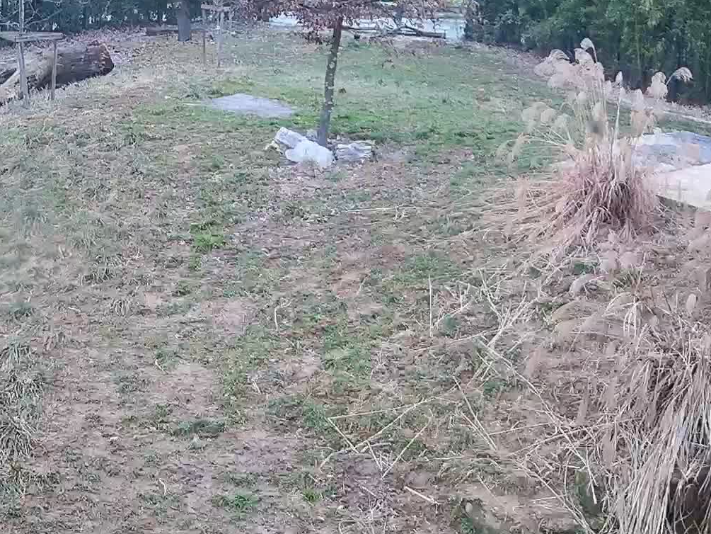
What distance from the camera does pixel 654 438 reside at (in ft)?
14.5

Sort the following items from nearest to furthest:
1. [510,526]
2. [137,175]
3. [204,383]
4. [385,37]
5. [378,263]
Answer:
[510,526] → [204,383] → [378,263] → [137,175] → [385,37]

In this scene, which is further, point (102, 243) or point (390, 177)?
point (390, 177)

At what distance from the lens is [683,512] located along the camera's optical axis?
436 cm

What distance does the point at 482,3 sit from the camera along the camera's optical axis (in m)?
17.8

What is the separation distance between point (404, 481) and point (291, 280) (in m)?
1.78

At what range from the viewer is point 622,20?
13.8m

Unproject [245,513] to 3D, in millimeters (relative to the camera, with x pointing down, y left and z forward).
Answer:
(947, 423, 4385)

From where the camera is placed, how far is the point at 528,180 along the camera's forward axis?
21.7ft

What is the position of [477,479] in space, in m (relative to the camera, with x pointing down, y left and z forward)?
(0.82, -0.47, 4.51)

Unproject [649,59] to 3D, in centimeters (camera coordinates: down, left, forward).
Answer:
(-235, -331, 1359)

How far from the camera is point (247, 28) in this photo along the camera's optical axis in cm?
1836

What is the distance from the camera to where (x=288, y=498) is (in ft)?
14.7

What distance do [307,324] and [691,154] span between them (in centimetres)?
195

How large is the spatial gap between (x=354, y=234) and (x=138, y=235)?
4.11ft

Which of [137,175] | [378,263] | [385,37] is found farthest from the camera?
[385,37]

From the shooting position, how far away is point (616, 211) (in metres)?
5.96

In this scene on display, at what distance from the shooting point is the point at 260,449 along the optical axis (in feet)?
15.6

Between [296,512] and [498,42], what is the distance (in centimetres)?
1415

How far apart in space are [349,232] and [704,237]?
2.38 m

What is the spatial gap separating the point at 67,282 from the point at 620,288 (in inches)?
111

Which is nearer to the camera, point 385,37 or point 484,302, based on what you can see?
point 484,302
